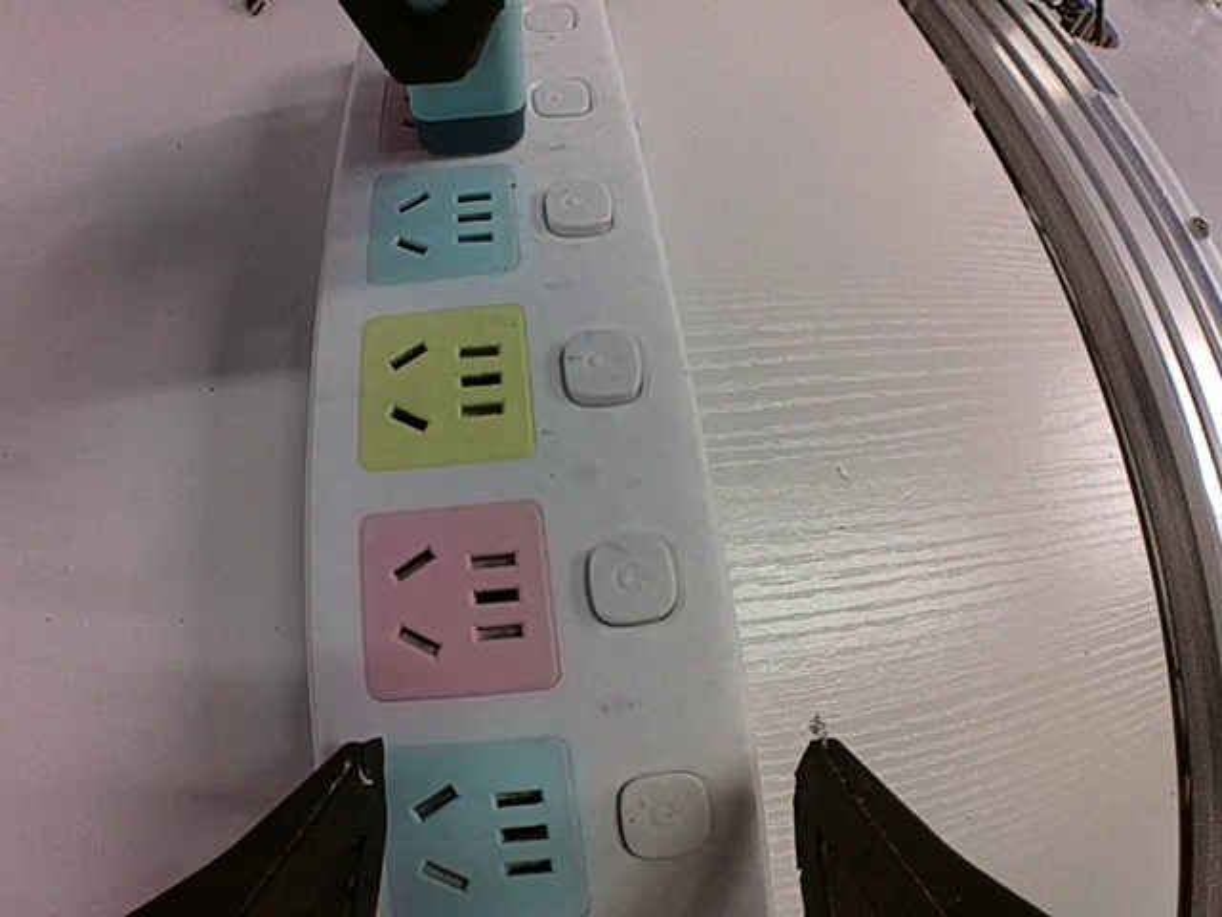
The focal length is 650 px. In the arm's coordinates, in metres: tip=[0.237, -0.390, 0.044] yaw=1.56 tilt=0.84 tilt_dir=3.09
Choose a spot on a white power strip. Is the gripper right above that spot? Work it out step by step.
White power strip: pixel (524, 612)
Spot straight below the gripper: (589, 779)
Offset right in the image ≈ -0.011 m
Offset up in the image ≈ 0.029 m
Image right, in the arm's axes = (cos(yaw), sin(yaw)) = (cos(1.56), sin(1.56)) = (0.011, 1.000)
Image up, in the arm's axes = (-sin(yaw), cos(yaw)) = (-1.000, 0.011)
Move = offset right × image right + offset up × image up = -0.011 × (0.011, 1.000) + 0.029 × (-1.000, 0.011) = (-0.029, -0.011) m
New position = tip + move = (0.237, -0.390) + (-0.029, -0.011) = (0.208, -0.401) m
Length of the move = √((-0.029)² + (-0.011)²) = 0.031 m
Lined up (within 0.02 m)? 0.031 ≥ 0.02, so no
